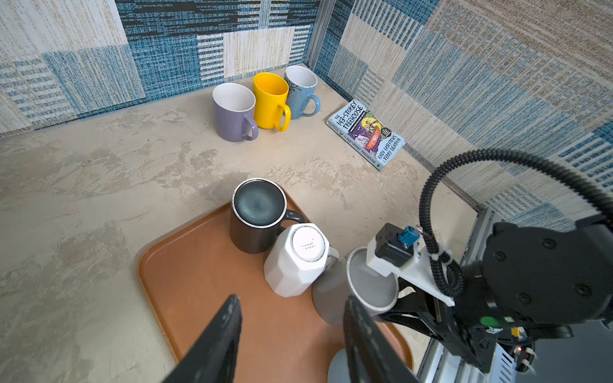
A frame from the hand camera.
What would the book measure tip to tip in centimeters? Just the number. 19.5
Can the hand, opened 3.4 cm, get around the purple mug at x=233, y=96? No.
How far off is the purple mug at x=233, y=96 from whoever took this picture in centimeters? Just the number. 47.9
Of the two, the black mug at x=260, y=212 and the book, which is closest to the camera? black mug
